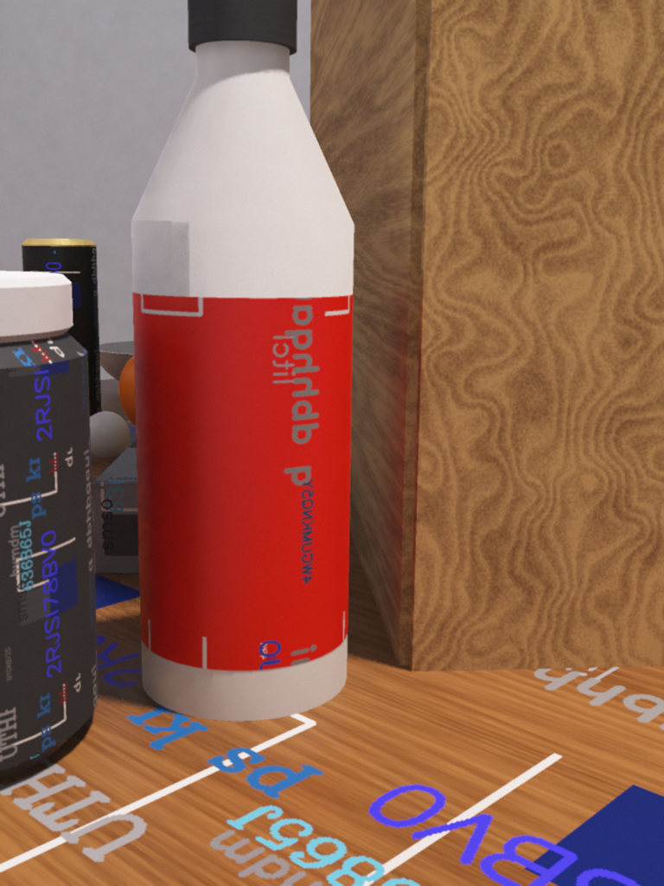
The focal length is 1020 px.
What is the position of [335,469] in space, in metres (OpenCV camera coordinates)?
(0.001, 0.007, 0.290)

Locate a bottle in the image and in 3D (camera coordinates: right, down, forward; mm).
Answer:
[243,387], at (-23, -15, 270)

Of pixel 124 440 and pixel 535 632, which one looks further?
pixel 124 440

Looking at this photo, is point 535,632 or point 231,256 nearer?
point 231,256

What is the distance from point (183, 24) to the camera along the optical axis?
13.086 feet

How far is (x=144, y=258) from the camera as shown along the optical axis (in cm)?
27.5

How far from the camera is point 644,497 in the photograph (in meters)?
0.318

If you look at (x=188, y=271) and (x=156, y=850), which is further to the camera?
(x=188, y=271)

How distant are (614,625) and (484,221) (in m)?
0.133

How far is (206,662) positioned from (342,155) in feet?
1.012

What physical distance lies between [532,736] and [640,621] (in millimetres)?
67

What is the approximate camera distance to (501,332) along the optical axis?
0.304m

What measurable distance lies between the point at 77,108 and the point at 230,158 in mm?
4168

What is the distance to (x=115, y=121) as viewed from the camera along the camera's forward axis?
409.7 centimetres

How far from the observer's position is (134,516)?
408 millimetres

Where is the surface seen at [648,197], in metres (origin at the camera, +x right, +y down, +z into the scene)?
(0.093, -0.072, 0.300)

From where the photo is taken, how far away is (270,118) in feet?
0.889

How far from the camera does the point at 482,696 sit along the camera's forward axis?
30.6cm
